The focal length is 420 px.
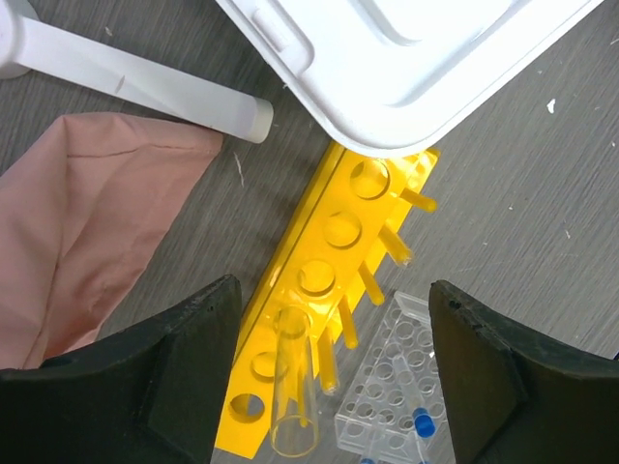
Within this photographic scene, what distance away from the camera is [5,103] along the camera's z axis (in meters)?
0.298

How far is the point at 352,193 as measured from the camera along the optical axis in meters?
0.227

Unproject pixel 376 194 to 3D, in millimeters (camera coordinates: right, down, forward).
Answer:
(38, -21, 230)

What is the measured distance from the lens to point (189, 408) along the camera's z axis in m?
0.101

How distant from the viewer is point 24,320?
185 mm

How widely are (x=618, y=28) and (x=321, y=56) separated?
0.912 feet

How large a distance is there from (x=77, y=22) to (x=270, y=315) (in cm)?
23.1

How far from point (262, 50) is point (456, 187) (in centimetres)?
21.1

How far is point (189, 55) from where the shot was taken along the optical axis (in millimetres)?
292

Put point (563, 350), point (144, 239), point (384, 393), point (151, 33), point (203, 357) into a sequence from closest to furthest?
point (563, 350)
point (203, 357)
point (151, 33)
point (144, 239)
point (384, 393)

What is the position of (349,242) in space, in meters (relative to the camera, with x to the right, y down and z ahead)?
(0.023, 0.006, 0.236)

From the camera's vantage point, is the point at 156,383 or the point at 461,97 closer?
the point at 156,383

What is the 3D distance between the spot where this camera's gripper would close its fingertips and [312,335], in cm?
10.8

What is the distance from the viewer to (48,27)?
0.879 ft

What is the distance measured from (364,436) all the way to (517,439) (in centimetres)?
33.7

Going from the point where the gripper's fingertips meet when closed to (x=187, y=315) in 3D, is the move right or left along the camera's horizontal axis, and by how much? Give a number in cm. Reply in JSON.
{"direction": "left", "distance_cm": 3.9}

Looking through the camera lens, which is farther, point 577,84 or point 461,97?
point 577,84

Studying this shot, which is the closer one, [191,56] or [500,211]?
[191,56]

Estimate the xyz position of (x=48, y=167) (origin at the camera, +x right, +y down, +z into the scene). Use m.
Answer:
(-0.126, -0.031, 0.212)

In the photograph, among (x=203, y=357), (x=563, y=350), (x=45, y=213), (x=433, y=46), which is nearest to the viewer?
(x=563, y=350)

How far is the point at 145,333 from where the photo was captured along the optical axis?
0.312 feet

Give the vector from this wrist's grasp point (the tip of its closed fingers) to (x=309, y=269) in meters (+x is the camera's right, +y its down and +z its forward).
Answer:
(-0.008, 0.003, 0.091)

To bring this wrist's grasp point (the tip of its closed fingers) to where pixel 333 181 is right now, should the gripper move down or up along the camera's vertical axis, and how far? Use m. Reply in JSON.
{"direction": "up", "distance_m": 0.046}

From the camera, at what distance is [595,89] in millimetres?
302

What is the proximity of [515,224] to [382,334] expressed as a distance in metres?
0.141

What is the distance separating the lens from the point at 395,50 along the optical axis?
155 millimetres

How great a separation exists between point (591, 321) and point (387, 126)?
0.317m
